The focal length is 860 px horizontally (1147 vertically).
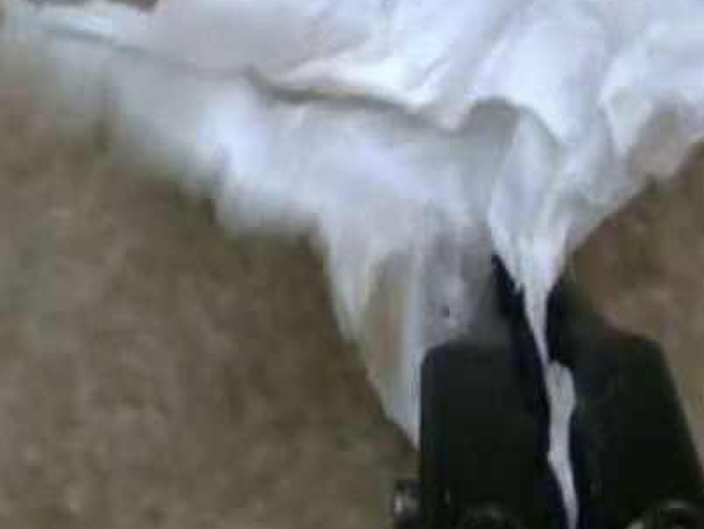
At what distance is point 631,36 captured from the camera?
0.463ft

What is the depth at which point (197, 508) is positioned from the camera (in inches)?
5.22

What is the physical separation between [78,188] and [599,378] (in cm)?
9.8

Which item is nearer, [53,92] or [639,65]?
[639,65]

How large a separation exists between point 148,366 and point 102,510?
0.019 meters

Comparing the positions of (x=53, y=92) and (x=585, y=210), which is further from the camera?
(x=53, y=92)

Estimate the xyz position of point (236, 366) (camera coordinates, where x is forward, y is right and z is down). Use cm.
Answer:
(14.2, -1.8, 1.3)

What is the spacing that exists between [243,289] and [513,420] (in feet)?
0.192

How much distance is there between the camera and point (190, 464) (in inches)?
5.34

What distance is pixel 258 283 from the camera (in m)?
0.147

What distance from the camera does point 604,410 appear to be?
10.3 cm

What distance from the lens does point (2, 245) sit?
156 mm

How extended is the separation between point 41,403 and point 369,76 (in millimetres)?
66

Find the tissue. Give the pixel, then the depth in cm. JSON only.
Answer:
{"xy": [452, 88], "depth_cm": 13.9}

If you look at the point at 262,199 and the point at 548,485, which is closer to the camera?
the point at 548,485

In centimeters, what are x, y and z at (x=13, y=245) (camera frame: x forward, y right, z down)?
(15.6, -5.8, -0.2)

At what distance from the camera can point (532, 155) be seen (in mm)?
133

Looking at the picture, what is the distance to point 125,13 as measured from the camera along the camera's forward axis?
158mm
